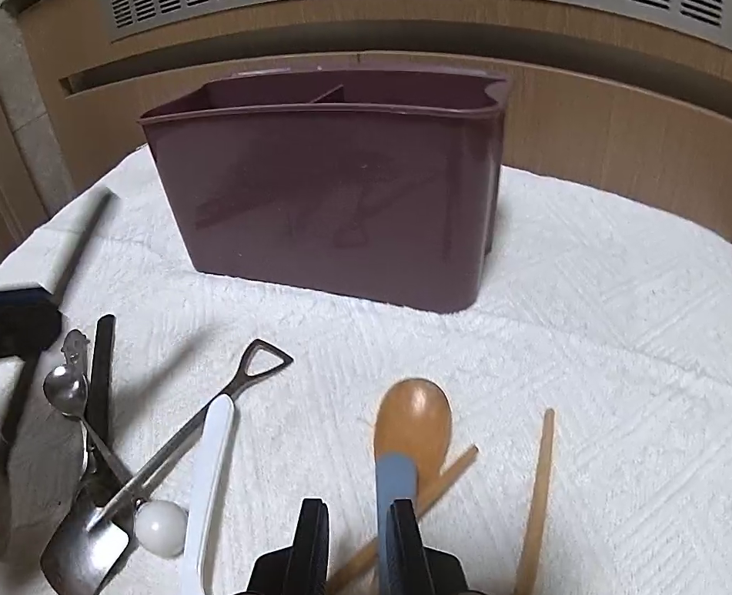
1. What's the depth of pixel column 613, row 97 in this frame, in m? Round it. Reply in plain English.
From the viewpoint of this photo, pixel column 613, row 97 is 0.29 meters away.
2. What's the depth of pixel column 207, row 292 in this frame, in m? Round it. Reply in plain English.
From the viewpoint of this photo, pixel column 207, row 292 is 0.27 meters away.
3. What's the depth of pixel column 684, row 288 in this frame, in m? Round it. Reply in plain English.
From the viewpoint of this photo, pixel column 684, row 288 is 0.24 meters away.
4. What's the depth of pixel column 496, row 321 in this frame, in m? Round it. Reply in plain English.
From the viewpoint of this photo, pixel column 496, row 321 is 0.23 meters away.
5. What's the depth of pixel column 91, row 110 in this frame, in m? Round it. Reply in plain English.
From the viewpoint of this photo, pixel column 91, row 110 is 0.52 meters away.
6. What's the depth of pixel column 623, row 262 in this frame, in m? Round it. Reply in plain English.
From the viewpoint of this photo, pixel column 623, row 262 is 0.27 meters away.
